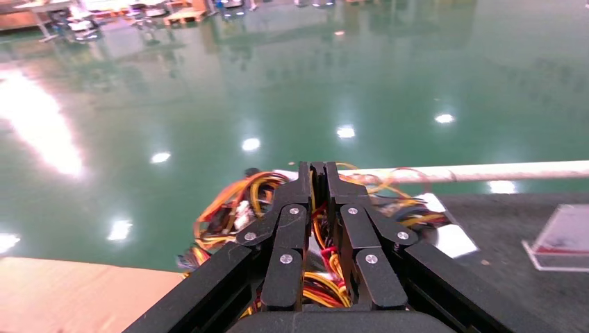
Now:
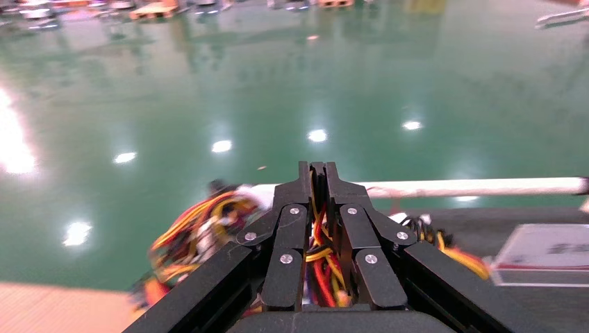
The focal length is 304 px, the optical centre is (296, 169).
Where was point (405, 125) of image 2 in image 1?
[436, 116]
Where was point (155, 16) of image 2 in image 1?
[187, 21]
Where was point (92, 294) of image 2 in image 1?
[144, 271]
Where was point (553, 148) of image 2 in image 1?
out of view
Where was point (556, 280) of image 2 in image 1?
out of view
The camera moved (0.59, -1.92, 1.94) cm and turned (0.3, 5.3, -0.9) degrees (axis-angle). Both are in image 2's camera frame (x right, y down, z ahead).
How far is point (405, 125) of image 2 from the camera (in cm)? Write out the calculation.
Same point in image 1: (436, 116)
Lens distortion: small
Without the rotation = (436, 116) rotated by (-0.3, -5.3, 0.9) degrees = (404, 121)
Shift in y = 121 - 125 = -4 px, too small to triangulate
Depth ≈ 240.7 cm
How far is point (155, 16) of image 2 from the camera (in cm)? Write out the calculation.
Same point in image 1: (187, 21)
Lens distortion: small
Without the rotation = (187, 21) rotated by (-0.3, -5.3, 0.9) degrees = (157, 15)
Shift in x = 157 - 155 = 2 px, too small to triangulate
Depth ≈ 550.6 cm
